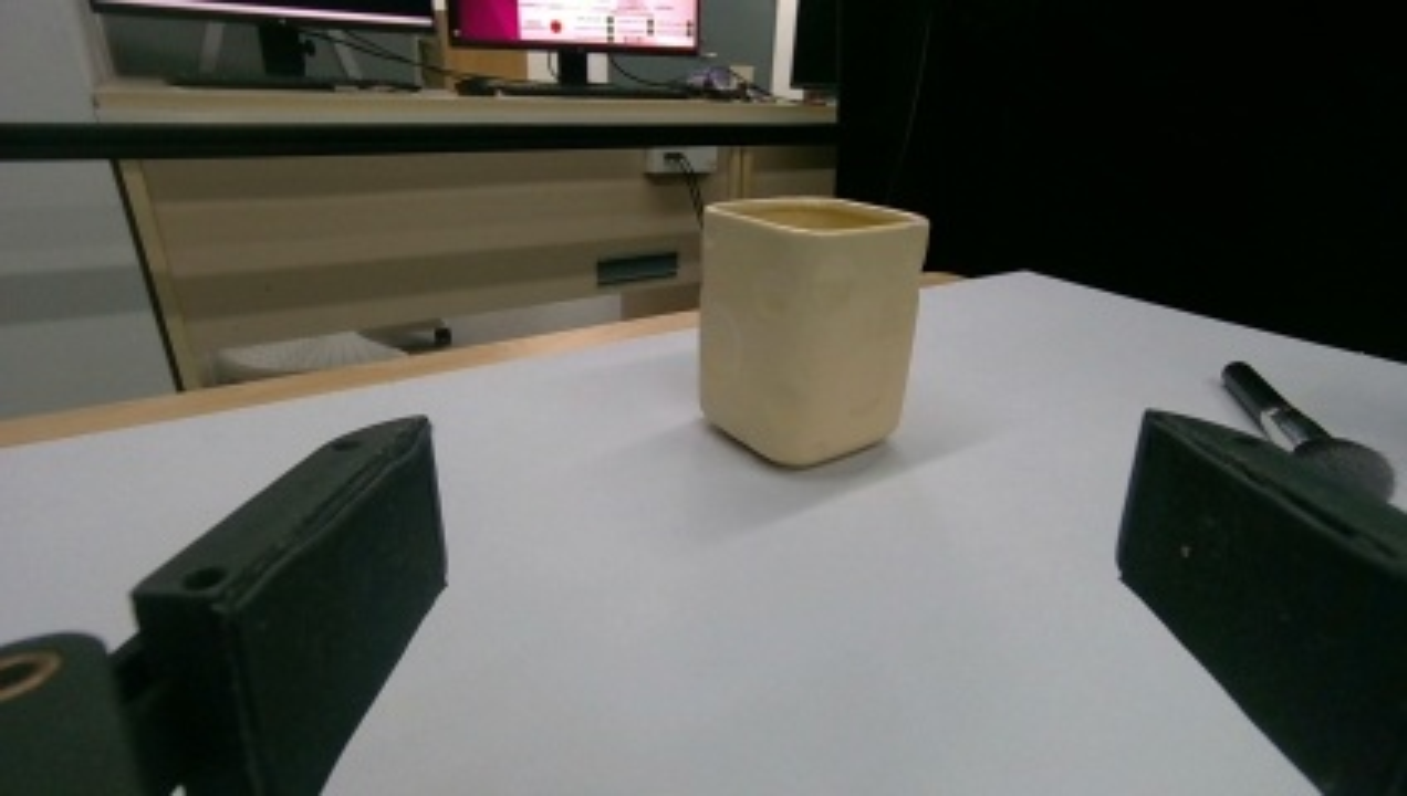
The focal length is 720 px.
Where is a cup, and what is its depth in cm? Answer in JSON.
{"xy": [814, 257], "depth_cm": 28.6}
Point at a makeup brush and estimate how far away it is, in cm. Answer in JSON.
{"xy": [1332, 446], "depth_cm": 32.4}
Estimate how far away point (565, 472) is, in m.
0.324
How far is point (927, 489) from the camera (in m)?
0.320
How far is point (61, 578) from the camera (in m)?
0.245
